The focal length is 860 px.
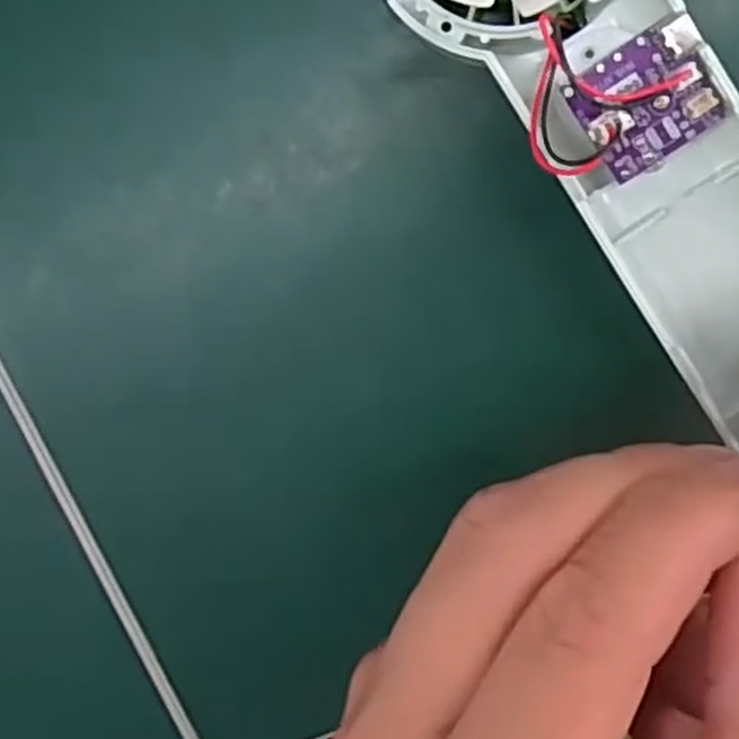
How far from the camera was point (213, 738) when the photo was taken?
0.266 meters

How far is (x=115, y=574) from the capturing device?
0.257 metres

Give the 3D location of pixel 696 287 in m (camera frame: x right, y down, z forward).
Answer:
(0.076, -0.019, 0.193)

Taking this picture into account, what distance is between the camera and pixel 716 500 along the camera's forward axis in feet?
0.449

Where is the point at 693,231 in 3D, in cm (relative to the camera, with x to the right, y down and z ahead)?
(7.5, -3.2, 19.2)

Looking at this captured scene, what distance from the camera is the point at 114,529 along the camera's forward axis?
0.857 feet

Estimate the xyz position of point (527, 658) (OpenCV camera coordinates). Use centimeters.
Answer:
(2.5, 4.3, 13.5)

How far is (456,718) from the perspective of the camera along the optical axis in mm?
140

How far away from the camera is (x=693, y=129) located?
178 millimetres

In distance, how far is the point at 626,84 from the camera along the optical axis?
0.177m

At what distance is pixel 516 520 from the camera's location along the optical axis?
143 mm

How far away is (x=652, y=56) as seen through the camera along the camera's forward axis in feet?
0.575
